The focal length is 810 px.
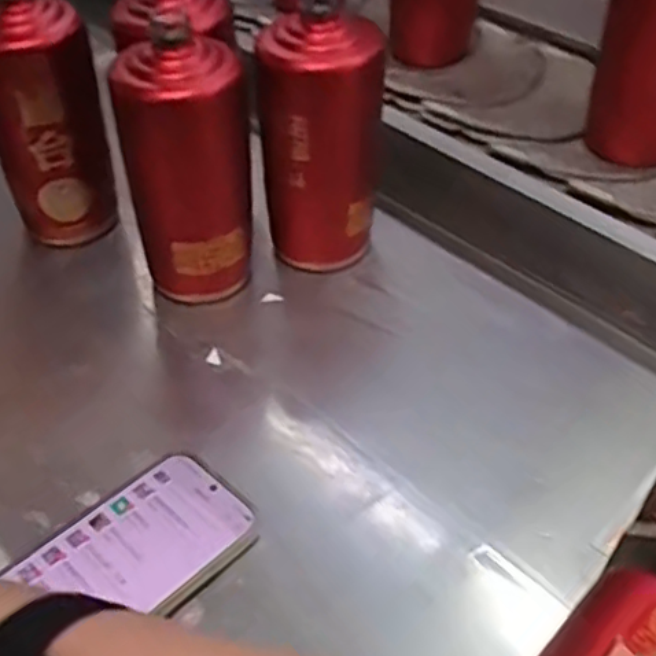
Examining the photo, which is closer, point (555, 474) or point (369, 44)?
point (369, 44)

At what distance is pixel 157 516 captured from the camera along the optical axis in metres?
0.44

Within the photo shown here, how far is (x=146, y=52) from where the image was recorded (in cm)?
49.9

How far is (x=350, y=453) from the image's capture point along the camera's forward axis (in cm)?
48.2

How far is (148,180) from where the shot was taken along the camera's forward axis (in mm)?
531

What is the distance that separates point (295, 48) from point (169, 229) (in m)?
0.15

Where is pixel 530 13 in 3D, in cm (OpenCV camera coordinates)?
(21.3, -33.3, 87.6)

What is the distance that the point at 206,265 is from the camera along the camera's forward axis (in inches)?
21.90

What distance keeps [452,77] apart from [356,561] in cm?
49.0

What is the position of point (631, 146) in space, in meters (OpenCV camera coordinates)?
(0.231, -0.138, 0.634)

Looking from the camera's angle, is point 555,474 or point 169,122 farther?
point 555,474

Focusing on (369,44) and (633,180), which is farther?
(633,180)

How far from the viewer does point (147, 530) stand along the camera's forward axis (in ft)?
1.42

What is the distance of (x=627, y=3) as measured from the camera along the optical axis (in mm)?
591

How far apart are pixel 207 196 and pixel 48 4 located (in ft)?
0.59

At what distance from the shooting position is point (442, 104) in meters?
0.72

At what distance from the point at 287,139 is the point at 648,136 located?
283 mm

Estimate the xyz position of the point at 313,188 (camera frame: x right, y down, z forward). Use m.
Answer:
(-0.010, -0.096, 0.559)

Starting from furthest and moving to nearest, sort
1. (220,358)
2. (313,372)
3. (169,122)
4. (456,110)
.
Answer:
(456,110) → (313,372) → (220,358) → (169,122)

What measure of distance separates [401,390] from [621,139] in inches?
9.98

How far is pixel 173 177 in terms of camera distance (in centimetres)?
53.4

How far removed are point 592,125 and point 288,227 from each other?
268 mm

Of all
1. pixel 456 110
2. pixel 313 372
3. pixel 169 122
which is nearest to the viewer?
pixel 169 122
